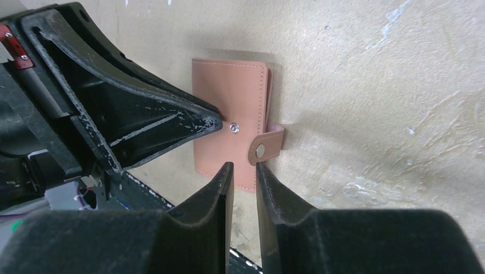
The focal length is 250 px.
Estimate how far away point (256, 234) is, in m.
0.240
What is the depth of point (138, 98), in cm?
15.9
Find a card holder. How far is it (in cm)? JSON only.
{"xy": [231, 83], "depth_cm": 18.9}
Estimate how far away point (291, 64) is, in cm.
17.3
